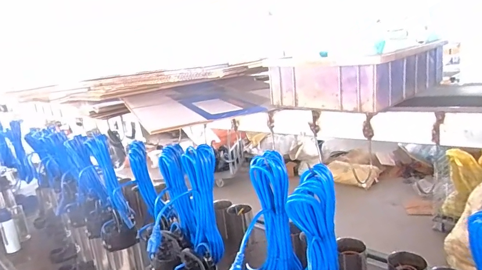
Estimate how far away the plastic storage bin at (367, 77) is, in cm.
74.0
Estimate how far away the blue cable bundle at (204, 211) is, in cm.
95.2
